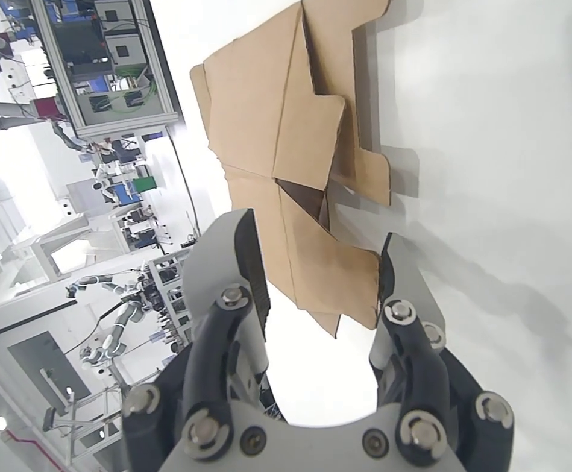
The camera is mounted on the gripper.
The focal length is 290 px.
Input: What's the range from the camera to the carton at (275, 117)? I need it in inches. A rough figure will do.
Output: 6 in
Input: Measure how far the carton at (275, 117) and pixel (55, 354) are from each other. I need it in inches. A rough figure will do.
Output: 509 in
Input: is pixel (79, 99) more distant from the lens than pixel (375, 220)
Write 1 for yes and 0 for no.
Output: 1
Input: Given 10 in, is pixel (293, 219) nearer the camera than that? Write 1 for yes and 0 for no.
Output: 1
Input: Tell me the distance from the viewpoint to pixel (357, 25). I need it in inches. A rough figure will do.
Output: 4 in
